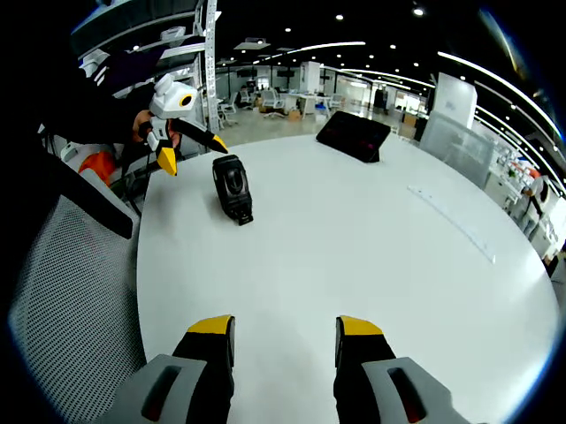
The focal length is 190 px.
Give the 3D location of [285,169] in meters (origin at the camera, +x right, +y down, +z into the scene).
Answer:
(-0.001, -0.127, 0.415)

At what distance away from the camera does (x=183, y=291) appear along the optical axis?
0.633 ft

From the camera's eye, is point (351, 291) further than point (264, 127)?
No

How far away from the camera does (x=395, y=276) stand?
214 millimetres

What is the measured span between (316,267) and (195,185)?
311 millimetres

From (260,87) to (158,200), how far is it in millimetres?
5823

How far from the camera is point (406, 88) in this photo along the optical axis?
11.927 feet

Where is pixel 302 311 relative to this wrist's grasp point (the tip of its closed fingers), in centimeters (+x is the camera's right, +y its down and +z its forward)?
(1.4, 3.1, 5.9)

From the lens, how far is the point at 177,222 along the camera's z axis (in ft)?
0.936

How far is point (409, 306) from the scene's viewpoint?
0.180 meters

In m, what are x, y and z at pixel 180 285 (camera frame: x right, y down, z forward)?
(-0.131, 0.076, 0.199)

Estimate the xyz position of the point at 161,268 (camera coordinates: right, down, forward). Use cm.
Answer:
(-17.3, 6.2, 21.4)

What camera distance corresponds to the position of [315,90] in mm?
4112

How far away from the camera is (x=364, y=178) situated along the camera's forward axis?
0.400 m

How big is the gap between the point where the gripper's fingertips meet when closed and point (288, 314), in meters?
0.065

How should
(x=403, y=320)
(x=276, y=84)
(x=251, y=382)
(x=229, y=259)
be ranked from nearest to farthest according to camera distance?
(x=251, y=382), (x=403, y=320), (x=229, y=259), (x=276, y=84)

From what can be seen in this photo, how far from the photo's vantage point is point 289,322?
0.572ft

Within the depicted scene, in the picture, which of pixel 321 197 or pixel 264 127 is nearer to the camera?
pixel 321 197

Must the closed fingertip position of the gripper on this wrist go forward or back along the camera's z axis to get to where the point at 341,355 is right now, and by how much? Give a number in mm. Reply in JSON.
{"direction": "back", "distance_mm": 60}

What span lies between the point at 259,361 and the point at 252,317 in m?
0.049

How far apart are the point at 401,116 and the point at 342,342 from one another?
6.037 m

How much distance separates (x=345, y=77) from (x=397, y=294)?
6.276m

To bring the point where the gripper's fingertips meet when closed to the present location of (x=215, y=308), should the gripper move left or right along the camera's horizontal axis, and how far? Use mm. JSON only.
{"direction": "left", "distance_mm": 82}

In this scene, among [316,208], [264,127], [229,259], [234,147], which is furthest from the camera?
[264,127]

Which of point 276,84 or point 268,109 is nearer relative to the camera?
point 268,109

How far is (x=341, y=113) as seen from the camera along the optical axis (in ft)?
1.834

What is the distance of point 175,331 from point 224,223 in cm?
17.6
